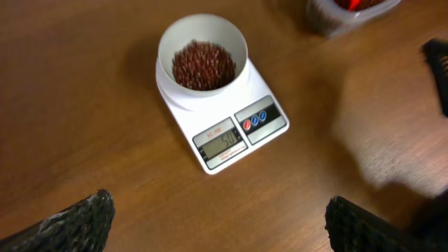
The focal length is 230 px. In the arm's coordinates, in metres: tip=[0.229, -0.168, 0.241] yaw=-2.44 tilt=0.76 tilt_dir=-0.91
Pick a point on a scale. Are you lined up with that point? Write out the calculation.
Scale: pixel (231, 122)
Going straight down, the gripper lands at: (215, 200)
Offset right in the picture ≈ 0.020 m
Offset up in the picture ≈ 0.114 m
Picture right, in the arm's axes = (cos(yaw), sin(yaw)) = (cos(-2.44), sin(-2.44)) = (-0.764, -0.645)
Picture up, in the arm's axes = (-sin(yaw), cos(yaw)) = (0.645, -0.764)
Move = offset right × picture right + offset up × picture up = 0.020 × (-0.764, -0.645) + 0.114 × (0.645, -0.764) = (0.058, -0.100) m
Target = tip + move = (0.229, -0.168) + (0.058, -0.100) = (0.287, -0.268) m
Length of the move = √(0.058² + (-0.100)²) = 0.116 m
Lined up (within 0.02 m)? 0.116 ≥ 0.02, so no
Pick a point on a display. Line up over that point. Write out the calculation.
Display: pixel (226, 140)
Going straight down, the gripper lands at: (215, 200)
Offset right in the picture ≈ 0.013 m
Offset up in the picture ≈ 0.087 m
Picture right, in the arm's axes = (cos(yaw), sin(yaw)) = (cos(-2.44), sin(-2.44)) = (-0.764, -0.645)
Picture up, in the arm's axes = (-sin(yaw), cos(yaw)) = (0.645, -0.764)
Move = offset right × picture right + offset up × picture up = 0.013 × (-0.764, -0.645) + 0.087 × (0.645, -0.764) = (0.046, -0.075) m
Target = tip + move = (0.229, -0.168) + (0.046, -0.075) = (0.275, -0.243) m
Length of the move = √(0.046² + (-0.075)²) = 0.088 m
Lined up already (within 0.02 m)? 0.088 ≥ 0.02, so no
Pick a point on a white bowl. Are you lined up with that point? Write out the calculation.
White bowl: pixel (203, 27)
Going straight down, the gripper lands at: (215, 200)
Offset right in the picture ≈ -0.025 m
Offset up in the picture ≈ 0.243 m
Picture right, in the arm's axes = (cos(yaw), sin(yaw)) = (cos(-2.44), sin(-2.44)) = (-0.764, -0.645)
Picture up, in the arm's axes = (-sin(yaw), cos(yaw)) = (0.645, -0.764)
Move = offset right × picture right + offset up × picture up = -0.025 × (-0.764, -0.645) + 0.243 × (0.645, -0.764) = (0.176, -0.170) m
Target = tip + move = (0.229, -0.168) + (0.176, -0.170) = (0.405, -0.338) m
Length of the move = √(0.176² + (-0.170)²) = 0.245 m
Lined up (within 0.02 m)? 0.245 ≥ 0.02, so no
